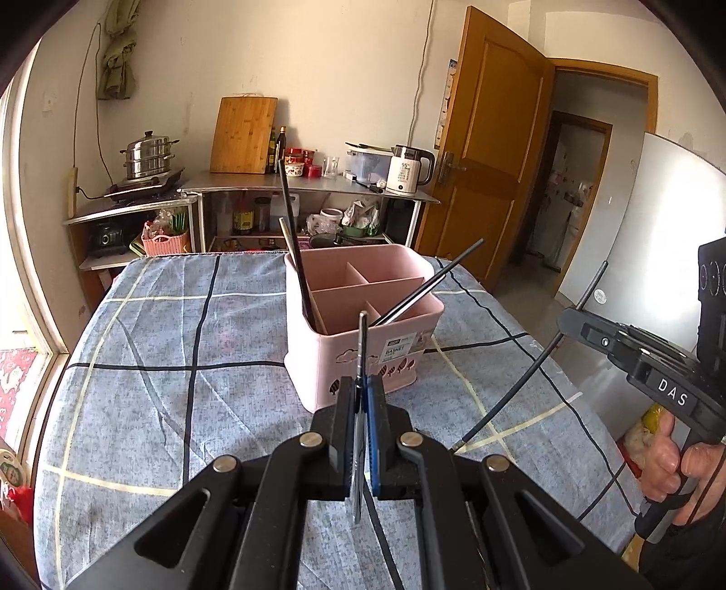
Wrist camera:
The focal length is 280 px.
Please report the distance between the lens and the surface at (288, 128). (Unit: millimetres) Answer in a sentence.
It's about 1243 mm away.
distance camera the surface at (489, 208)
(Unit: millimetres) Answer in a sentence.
It's roughly 1521 mm from the lens.
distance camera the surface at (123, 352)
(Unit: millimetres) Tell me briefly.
269 mm, roughly.
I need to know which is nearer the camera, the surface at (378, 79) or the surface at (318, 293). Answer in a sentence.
It looks like the surface at (318, 293) is nearer.
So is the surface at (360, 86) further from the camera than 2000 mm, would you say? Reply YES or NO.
NO
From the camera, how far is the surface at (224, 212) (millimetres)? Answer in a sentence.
The surface at (224, 212) sits about 1275 mm away.
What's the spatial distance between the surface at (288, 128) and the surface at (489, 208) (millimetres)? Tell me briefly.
Approximately 1280 mm.
